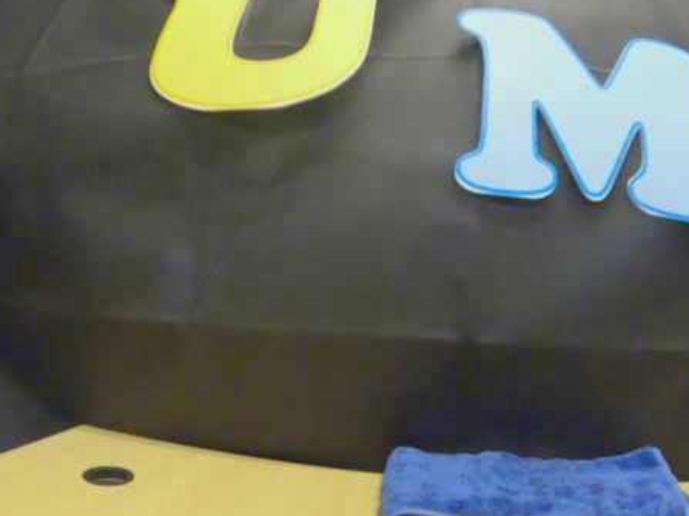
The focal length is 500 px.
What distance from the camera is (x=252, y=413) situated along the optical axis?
1.804 ft

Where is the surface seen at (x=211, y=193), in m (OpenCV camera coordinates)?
(-0.158, -0.091, 0.569)

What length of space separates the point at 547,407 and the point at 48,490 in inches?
21.48

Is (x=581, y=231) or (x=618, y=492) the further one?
(x=581, y=231)

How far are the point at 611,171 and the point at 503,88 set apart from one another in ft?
0.56

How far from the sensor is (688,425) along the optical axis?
46.5 cm

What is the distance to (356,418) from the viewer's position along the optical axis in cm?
53.2

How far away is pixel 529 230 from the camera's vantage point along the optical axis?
52.2 centimetres

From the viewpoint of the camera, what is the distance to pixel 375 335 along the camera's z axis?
0.53 meters

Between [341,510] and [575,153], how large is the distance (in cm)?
51.3

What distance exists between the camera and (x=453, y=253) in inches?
20.85

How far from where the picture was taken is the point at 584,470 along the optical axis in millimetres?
426

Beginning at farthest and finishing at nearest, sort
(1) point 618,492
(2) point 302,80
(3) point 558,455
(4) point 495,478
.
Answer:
(2) point 302,80 > (3) point 558,455 > (4) point 495,478 > (1) point 618,492

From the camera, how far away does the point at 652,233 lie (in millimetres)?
500

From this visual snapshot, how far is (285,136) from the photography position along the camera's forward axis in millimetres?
570

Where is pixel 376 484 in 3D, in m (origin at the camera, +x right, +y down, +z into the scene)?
(0.035, 0.282, 0.484)

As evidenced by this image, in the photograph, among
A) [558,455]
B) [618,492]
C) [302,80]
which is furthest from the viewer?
[302,80]

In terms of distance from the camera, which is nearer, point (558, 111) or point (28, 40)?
point (558, 111)

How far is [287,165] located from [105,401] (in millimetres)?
421

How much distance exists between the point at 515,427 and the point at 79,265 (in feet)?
1.93

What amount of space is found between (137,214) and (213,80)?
21.9cm

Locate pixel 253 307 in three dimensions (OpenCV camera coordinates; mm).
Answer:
(-104, 63, 550)
